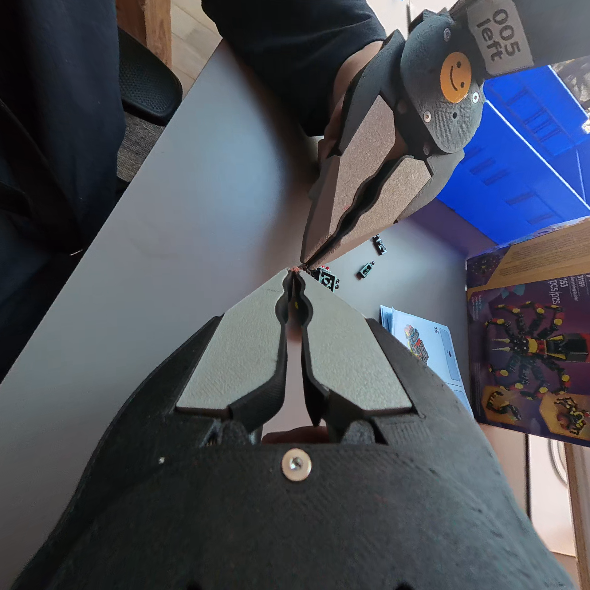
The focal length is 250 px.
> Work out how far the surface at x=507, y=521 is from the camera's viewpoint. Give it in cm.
4.6
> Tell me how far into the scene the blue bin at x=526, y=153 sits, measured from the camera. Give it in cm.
24.5
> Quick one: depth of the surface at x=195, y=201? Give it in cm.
19.2
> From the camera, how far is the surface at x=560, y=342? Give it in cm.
22.4
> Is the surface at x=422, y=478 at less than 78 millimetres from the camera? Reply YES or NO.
YES
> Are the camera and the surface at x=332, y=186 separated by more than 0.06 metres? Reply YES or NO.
YES
